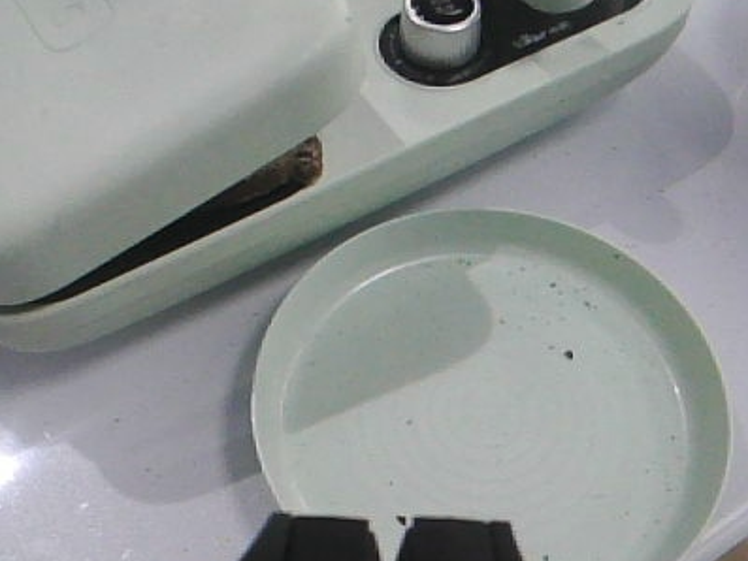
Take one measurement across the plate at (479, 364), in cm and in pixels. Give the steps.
Real size ≈ 18.4 cm
Opposite edges: (270, 324), (721, 478)
Size in pixels = √((721 - 270)² + (478 - 324)²) = 477 px
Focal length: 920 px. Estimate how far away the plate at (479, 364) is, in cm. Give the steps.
Distance from the camera = focal length × real size / size in pixels = 920 × 18.4 / 477 = 35.5 cm
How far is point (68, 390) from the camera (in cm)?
37.6
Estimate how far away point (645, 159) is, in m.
0.450
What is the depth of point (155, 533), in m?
0.348
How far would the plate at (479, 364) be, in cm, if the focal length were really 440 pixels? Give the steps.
Distance from the camera = focal length × real size / size in pixels = 440 × 18.4 / 477 = 17.0 cm
